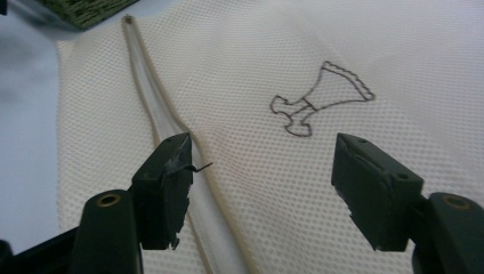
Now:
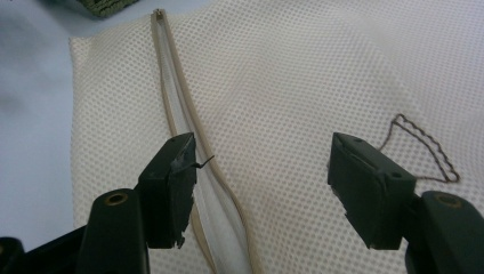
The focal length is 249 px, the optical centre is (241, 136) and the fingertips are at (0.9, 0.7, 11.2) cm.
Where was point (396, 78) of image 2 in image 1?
[333, 49]
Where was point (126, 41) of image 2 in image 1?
[102, 41]
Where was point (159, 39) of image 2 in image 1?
[129, 36]
